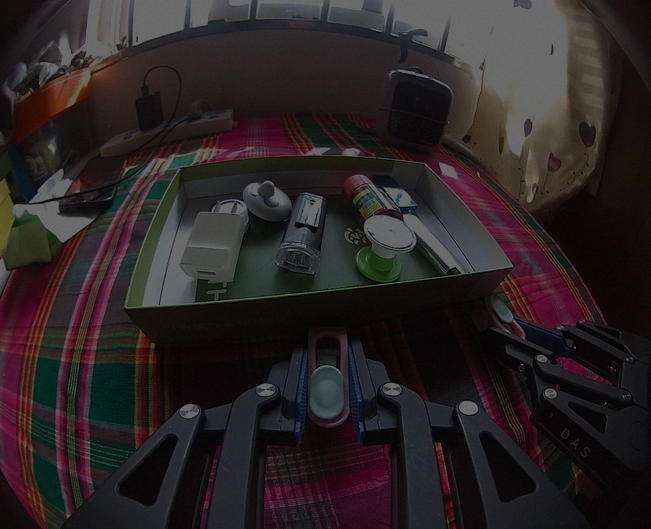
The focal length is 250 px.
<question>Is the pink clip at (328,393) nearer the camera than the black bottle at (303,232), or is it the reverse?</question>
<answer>pink clip</answer>
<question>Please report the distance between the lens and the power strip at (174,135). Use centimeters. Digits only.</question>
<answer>31.2</answer>
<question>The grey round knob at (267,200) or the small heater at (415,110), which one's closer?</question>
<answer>grey round knob</answer>
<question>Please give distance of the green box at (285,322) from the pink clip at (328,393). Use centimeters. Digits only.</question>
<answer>4.2</answer>
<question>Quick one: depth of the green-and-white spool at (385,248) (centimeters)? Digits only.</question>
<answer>14.2</answer>
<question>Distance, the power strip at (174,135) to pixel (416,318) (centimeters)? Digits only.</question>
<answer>43.4</answer>
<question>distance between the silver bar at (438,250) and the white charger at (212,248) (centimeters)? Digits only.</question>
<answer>15.9</answer>
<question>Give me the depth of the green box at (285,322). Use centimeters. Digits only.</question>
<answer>12.3</answer>
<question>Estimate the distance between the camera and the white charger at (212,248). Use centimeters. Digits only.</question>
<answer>13.6</answer>
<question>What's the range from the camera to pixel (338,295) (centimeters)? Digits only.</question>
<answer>11.5</answer>
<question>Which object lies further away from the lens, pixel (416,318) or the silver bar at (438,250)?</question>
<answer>silver bar at (438,250)</answer>
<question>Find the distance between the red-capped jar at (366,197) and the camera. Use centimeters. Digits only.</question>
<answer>17.9</answer>
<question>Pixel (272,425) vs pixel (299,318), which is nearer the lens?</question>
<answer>pixel (272,425)</answer>
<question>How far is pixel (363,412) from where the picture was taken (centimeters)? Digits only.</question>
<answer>7.1</answer>
